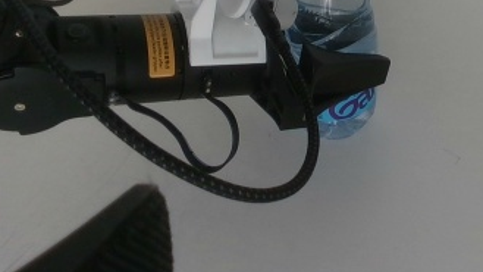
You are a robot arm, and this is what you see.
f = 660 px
How far does the bottle at column 332, row 8 sit from the gripper fingertips, in mm? Leave out the unit.
Answer:
318
